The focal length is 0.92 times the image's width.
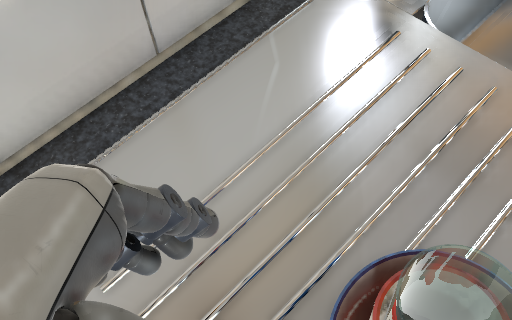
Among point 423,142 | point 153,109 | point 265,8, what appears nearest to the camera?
point 423,142

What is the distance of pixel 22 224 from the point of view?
100 millimetres

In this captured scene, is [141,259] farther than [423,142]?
No

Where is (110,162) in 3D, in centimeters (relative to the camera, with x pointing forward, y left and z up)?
(46.1, 14.1, -0.2)

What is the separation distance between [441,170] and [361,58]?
155 millimetres

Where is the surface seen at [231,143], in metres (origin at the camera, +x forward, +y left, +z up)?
(0.467, 0.024, 0.016)

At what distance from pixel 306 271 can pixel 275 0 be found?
341mm

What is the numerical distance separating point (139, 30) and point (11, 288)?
43.9cm

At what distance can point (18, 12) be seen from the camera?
0.38 meters

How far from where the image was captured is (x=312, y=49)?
0.53 meters

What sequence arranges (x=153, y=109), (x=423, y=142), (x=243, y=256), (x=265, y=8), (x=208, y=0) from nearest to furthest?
1. (x=243, y=256)
2. (x=423, y=142)
3. (x=153, y=109)
4. (x=208, y=0)
5. (x=265, y=8)

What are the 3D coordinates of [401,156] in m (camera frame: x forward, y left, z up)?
(0.451, -0.138, 0.003)

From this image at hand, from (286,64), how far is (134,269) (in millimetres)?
351

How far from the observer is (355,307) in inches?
13.77

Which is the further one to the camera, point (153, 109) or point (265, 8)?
point (265, 8)

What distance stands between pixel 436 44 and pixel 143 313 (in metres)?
0.41

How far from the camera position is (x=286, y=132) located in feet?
1.54

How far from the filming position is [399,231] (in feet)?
1.35

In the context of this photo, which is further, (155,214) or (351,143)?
(351,143)

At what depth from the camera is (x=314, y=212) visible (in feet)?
1.38

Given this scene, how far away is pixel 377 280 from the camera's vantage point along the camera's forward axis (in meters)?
0.35

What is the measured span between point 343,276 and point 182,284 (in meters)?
0.13

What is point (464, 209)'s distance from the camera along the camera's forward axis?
419mm
